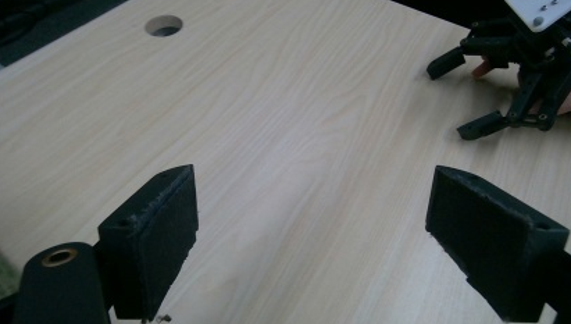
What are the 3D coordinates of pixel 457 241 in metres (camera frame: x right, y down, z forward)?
(0.047, 0.022, 0.082)

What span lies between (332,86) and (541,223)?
12.13 inches

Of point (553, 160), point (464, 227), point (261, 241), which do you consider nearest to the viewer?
point (464, 227)

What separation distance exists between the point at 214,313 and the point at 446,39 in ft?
1.451

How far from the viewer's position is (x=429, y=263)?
247mm

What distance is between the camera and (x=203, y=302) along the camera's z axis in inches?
8.75

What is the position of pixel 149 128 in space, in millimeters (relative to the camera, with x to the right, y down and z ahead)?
(-139, -34, 306)

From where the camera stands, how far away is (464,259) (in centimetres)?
8.0

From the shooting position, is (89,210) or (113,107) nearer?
(89,210)

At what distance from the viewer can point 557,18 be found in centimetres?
24.6

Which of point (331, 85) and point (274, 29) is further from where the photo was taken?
point (274, 29)

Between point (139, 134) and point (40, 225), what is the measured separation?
11.3 centimetres

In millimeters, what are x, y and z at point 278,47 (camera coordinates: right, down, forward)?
(-9, -147, 387)

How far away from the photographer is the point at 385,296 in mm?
232

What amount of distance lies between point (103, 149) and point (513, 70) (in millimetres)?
494

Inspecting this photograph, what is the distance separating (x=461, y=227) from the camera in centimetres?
8.0

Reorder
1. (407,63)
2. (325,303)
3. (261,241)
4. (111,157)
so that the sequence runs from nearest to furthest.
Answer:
(325,303)
(261,241)
(111,157)
(407,63)

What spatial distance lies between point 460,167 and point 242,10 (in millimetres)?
350

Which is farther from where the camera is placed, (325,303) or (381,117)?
(381,117)

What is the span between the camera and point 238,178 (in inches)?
11.01

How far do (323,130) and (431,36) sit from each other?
0.786 ft

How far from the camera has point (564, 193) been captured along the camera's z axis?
289 millimetres

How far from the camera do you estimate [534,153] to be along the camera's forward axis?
31.5 cm
